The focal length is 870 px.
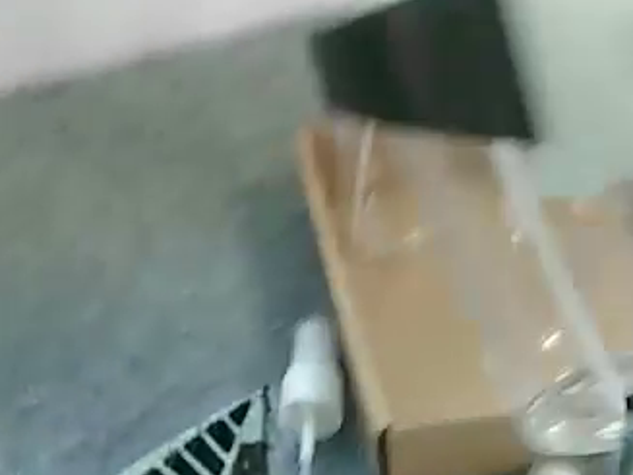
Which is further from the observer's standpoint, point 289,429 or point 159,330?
point 159,330

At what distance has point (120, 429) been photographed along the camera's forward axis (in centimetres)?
31.9

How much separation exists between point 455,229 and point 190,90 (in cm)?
17.0

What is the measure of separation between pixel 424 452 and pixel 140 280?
155 mm

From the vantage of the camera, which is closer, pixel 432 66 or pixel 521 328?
pixel 432 66

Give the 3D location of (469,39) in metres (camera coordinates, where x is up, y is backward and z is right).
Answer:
(0.025, -0.114, 0.019)

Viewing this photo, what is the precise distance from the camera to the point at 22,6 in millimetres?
454

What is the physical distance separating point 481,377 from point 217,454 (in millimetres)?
218

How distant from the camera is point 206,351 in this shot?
34.1 centimetres

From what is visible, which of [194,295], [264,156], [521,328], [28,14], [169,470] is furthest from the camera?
[28,14]

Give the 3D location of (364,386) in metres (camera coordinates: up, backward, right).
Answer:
(-0.047, -0.272, 0.015)

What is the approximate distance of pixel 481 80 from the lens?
0.115 m

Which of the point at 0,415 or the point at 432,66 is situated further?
the point at 0,415

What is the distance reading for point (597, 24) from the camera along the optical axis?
101mm

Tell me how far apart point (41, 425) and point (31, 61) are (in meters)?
0.228

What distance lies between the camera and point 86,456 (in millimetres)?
313

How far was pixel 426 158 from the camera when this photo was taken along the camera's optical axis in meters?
0.399

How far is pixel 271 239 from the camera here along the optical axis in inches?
14.95

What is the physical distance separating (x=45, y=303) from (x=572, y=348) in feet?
0.701

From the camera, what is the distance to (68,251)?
0.387m

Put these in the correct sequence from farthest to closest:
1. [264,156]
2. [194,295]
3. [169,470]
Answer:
[264,156]
[194,295]
[169,470]

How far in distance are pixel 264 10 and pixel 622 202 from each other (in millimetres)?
227

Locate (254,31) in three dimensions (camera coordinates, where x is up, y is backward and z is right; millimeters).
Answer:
(113, -490, -34)
